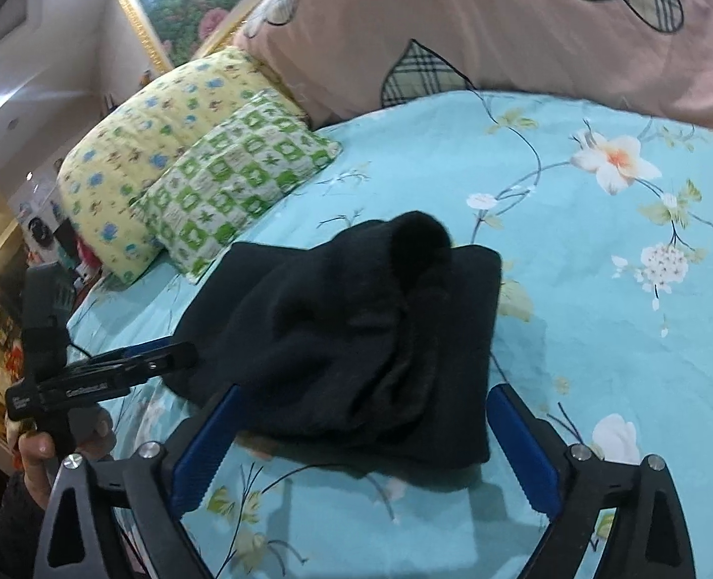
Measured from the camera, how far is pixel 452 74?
1.248 ft

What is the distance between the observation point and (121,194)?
17.56 inches

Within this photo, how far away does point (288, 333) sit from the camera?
0.543 ft

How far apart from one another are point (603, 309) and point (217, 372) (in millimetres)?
264

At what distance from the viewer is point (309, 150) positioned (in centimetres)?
50.4

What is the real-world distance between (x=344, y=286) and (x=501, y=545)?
0.503 feet

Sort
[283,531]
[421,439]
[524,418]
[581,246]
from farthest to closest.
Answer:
[581,246] > [283,531] > [421,439] > [524,418]

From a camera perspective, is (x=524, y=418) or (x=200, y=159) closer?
(x=524, y=418)

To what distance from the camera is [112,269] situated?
456 millimetres

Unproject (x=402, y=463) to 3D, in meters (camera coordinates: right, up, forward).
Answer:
(0.025, -0.098, 0.154)

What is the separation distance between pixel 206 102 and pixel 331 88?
0.260 meters

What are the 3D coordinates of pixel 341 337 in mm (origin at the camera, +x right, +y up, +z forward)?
(-7, -23, 149)

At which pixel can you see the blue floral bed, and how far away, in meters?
[620,345], 0.133 meters

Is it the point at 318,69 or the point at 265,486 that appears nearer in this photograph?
the point at 265,486

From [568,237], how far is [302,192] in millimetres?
397

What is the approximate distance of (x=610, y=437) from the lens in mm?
105

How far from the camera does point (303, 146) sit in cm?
50.0

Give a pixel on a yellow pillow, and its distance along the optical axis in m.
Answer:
(155, 137), 0.467 m

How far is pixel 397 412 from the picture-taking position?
0.116 metres
